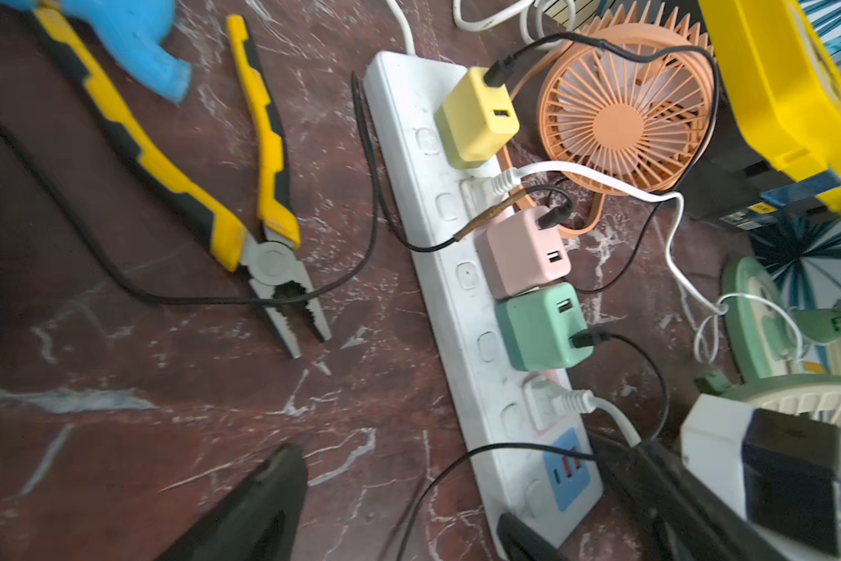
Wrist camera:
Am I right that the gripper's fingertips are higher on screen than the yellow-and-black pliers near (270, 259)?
No.

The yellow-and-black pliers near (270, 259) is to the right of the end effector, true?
No.

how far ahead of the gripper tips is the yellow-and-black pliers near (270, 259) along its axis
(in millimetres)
It's 93 millimetres.

